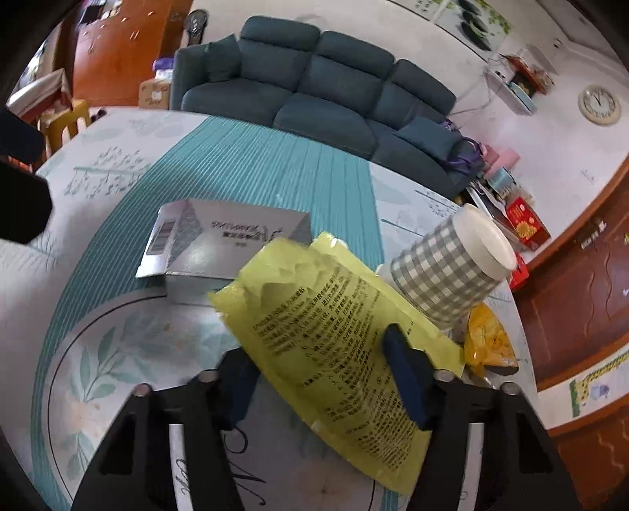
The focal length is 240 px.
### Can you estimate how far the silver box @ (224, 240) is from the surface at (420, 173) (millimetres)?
~1396mm

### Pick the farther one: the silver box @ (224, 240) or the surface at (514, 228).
The surface at (514, 228)

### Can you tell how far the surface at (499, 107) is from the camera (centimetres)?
~145.7cm

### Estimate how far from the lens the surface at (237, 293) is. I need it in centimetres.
~8.8cm

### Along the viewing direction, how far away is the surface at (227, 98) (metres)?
~0.976m

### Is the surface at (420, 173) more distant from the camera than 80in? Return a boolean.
False

